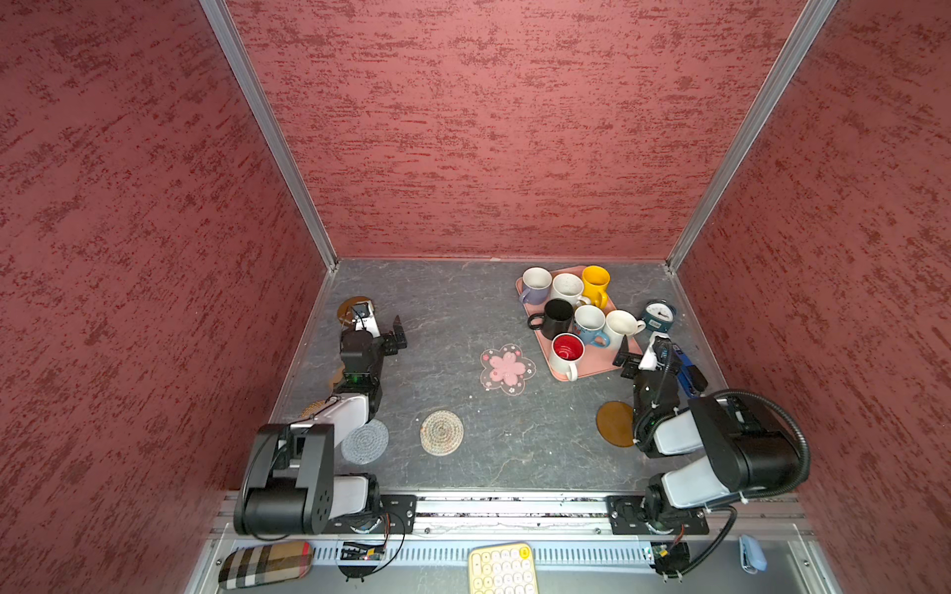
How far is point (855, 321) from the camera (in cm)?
65.6
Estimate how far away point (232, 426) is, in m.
0.80
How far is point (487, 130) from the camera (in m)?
0.91
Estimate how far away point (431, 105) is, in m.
0.86
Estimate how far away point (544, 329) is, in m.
1.04
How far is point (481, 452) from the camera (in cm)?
84.5
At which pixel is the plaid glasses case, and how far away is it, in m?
(254, 564), 0.680 m
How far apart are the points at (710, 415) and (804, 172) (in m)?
0.62
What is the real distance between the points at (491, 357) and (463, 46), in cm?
74.6
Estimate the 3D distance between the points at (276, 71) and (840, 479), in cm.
144.5
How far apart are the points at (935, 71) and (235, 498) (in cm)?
149.0
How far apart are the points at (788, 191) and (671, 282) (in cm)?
46.1
